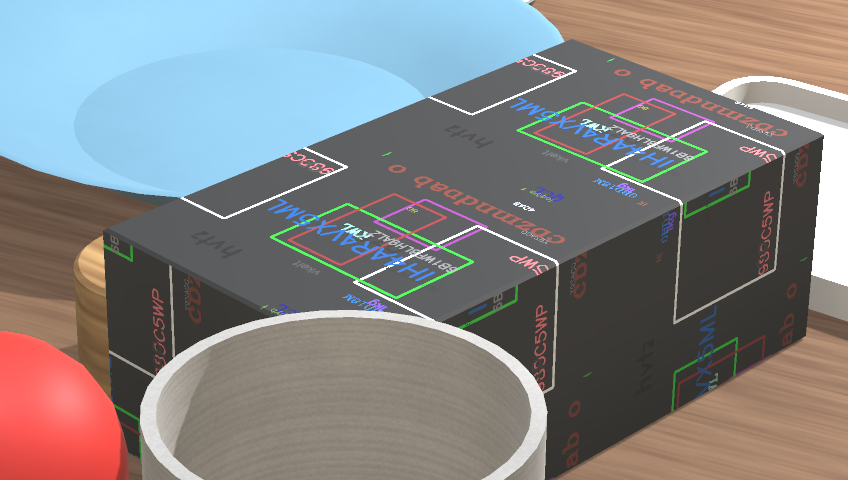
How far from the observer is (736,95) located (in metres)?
0.808

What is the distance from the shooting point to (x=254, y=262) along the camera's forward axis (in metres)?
0.593

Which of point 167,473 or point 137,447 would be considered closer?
point 167,473

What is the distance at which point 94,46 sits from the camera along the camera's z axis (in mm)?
831

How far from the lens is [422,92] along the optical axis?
2.672 ft

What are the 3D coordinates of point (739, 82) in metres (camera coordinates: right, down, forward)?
(0.098, -0.049, 0.809)

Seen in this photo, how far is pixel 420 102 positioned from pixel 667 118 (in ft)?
0.210

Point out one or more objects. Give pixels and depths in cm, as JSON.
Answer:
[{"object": "box", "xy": [506, 240], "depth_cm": 60.4}]

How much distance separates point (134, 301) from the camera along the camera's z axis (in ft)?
1.994

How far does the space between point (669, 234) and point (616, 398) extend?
1.66 inches

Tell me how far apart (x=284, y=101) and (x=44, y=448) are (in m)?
0.281

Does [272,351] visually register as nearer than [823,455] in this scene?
Yes

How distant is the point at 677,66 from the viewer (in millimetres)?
846

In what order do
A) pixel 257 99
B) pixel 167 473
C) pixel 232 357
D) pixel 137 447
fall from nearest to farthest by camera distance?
pixel 167 473 < pixel 232 357 < pixel 137 447 < pixel 257 99

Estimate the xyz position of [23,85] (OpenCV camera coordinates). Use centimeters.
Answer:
(-12.3, -4.8, 79.9)

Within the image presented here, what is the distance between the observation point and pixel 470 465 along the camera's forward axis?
53.0 cm

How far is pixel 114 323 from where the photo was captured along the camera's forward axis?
61.7 centimetres

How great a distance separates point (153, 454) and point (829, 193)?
32.9cm
